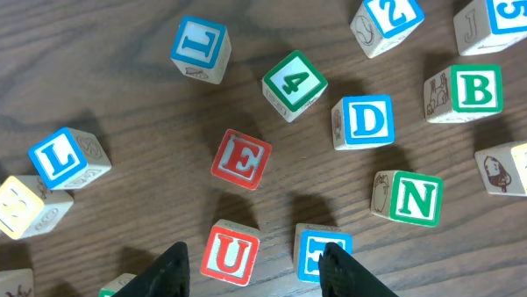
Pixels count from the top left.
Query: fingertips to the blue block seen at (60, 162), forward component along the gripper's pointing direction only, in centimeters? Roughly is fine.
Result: The approach-axis offset between the TCP and the blue block seen at (60, 162) is 9 cm.
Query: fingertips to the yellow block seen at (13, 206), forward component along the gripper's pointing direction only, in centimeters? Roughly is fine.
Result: The approach-axis offset between the TCP and the yellow block seen at (13, 206) is 7 cm.
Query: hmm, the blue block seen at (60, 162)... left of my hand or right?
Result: The lateral correction needed for the blue block seen at (60, 162) is to the left.
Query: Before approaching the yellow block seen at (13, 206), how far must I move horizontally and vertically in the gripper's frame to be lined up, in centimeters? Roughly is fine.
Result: The alignment correction needed for the yellow block seen at (13, 206) in the gripper's frame is 15 cm to the left and 3 cm down.
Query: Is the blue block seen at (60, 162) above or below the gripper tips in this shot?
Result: The blue block seen at (60, 162) appears above the gripper tips in the shot.
